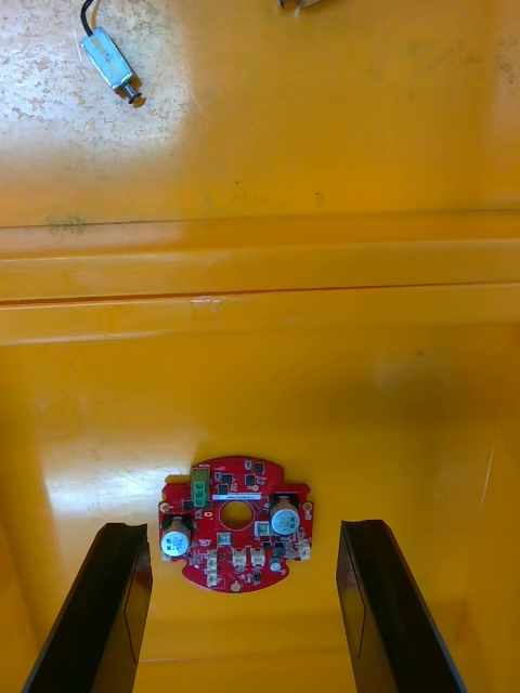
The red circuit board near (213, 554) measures 9.1 cm across.
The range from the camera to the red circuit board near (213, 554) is 25.4 cm.
